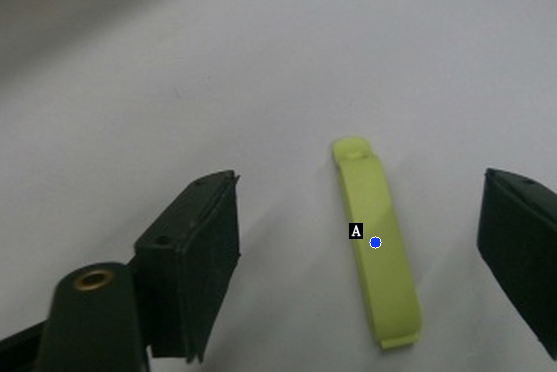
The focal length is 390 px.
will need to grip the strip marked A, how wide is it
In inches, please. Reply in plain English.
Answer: The real-world width of the strip marked A is close to 0.5 in.
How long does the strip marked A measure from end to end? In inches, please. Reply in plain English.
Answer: The real-world length of the strip marked A comes to approximately 2.7 in.
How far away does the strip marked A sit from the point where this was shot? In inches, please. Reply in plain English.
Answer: Measured from the camera, the strip marked A is 4.3 in away.
